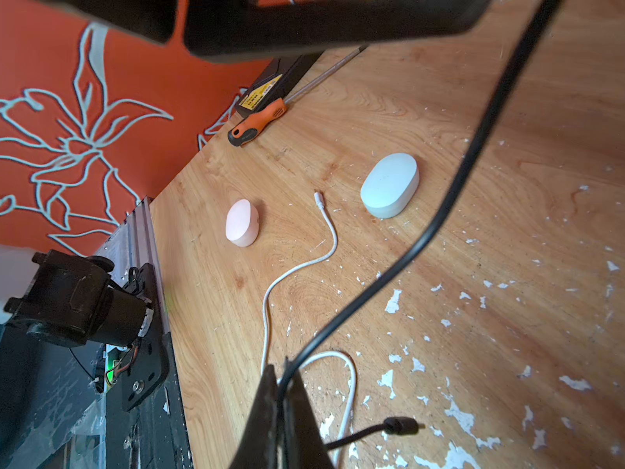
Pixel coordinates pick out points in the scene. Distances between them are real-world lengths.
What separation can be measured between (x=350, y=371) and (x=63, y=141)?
0.60 meters

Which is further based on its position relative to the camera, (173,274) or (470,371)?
(173,274)

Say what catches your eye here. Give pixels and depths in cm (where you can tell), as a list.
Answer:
- black cable (455, 190)
- screwdriver (257, 122): 42.5 cm
- thin white cable (295, 267)

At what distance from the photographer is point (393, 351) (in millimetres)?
208

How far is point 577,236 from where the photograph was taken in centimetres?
19.5

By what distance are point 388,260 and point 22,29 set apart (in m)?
0.60

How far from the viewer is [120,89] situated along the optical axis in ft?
1.46

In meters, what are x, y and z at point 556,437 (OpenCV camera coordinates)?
(0.128, 0.100, 0.159)

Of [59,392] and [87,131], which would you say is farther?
[87,131]

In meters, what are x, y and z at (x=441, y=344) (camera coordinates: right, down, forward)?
(0.089, 0.072, 0.198)

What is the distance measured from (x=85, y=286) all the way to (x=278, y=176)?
0.865ft

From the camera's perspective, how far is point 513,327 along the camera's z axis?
18.7 centimetres

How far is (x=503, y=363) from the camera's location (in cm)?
18.1

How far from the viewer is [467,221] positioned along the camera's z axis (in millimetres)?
229

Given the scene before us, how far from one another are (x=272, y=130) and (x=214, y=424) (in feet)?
1.25

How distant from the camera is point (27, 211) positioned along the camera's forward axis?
1.487ft

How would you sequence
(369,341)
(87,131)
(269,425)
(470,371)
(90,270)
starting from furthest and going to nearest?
(87,131)
(90,270)
(369,341)
(470,371)
(269,425)

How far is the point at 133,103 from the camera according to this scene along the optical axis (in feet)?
1.53
